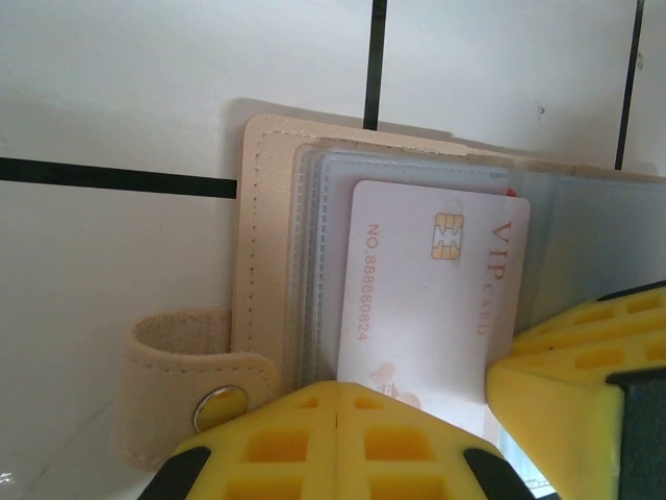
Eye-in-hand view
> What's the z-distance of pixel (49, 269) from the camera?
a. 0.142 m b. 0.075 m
b
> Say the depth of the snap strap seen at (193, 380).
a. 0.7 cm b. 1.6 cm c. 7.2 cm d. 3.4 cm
c
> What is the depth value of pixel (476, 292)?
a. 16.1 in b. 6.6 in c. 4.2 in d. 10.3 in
c
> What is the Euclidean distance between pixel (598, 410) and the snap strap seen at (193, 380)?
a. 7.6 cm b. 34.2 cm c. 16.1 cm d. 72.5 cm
a
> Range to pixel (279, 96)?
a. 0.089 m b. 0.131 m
a
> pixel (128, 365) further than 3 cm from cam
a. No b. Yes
b
